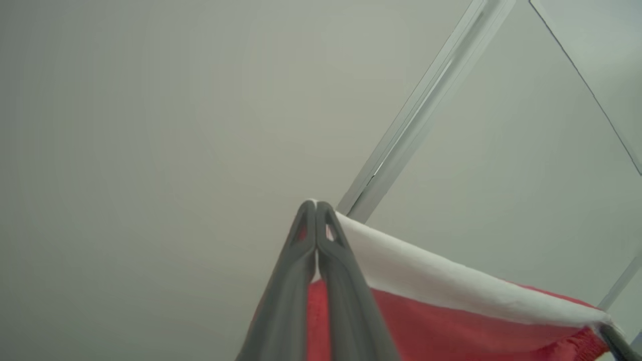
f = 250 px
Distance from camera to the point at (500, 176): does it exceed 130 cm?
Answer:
no
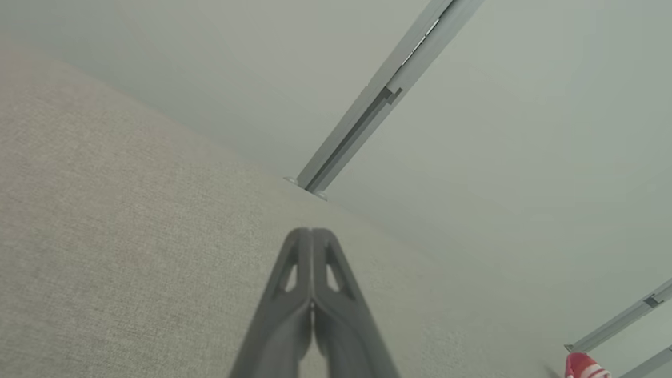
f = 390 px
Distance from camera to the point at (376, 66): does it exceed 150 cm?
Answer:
no
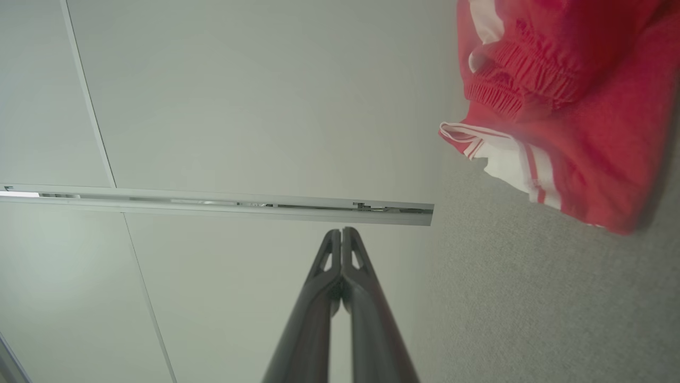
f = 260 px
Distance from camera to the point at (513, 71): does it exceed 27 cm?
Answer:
no
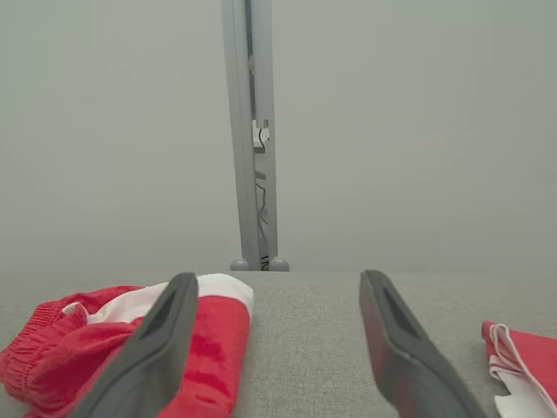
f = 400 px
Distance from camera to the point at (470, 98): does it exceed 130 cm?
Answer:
no
